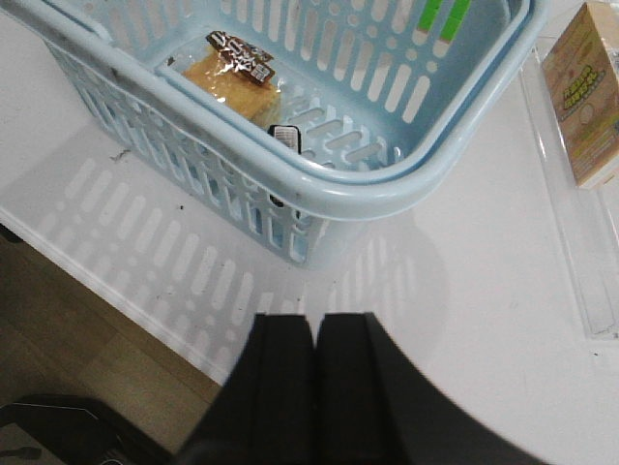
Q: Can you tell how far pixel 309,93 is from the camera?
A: The camera is 47 cm from pixel 309,93.
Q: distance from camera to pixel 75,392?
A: Looks like 109 cm.
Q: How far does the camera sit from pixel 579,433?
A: Somewhere near 36 cm.
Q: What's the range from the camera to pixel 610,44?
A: The camera is 42 cm from pixel 610,44.
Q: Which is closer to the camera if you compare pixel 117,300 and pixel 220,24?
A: Pixel 117,300 sits closer.
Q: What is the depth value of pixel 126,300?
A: Roughly 37 cm.
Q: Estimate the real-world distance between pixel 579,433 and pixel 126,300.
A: Roughly 36 cm in a straight line.
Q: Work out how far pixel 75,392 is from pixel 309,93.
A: The distance is about 97 cm.
